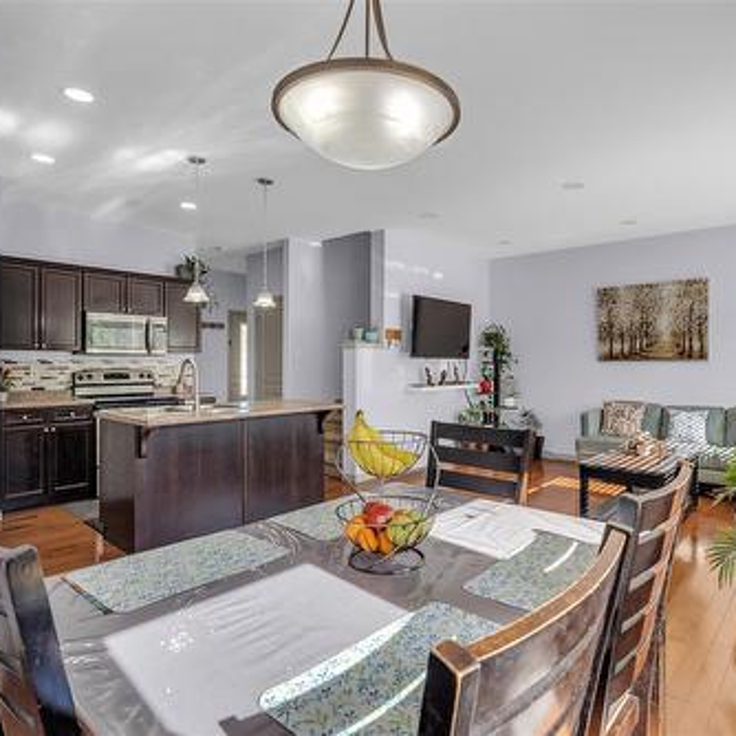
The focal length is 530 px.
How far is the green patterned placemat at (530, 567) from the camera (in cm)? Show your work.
Opposite edges: (463, 587), (597, 545)
Actual size ≈ 34.2 cm
Apparent size = √((597 − 463)² + (587 − 545)²) = 140 px
Distance = focal length × actual size ÷ apparent size = 530 × 34.2 ÷ 140 = 129.5 cm
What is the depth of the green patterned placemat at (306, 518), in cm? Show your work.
Opposite edges: (267, 522), (345, 498)
Actual size ≈ 24.8 cm
Apparent size = √((345 − 267)² + (522 − 498)²) = 82 px
Distance = focal length × actual size ÷ apparent size = 530 × 24.8 ÷ 82 = 160.3 cm
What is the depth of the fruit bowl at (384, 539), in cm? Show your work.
Opposite edges: (336, 511), (434, 511)
Actual size ≈ 24.1 cm
Apparent size = 434 − 336 = 98 px
Distance = focal length × actual size ÷ apparent size = 530 × 24.1 ÷ 98 = 130.3 cm
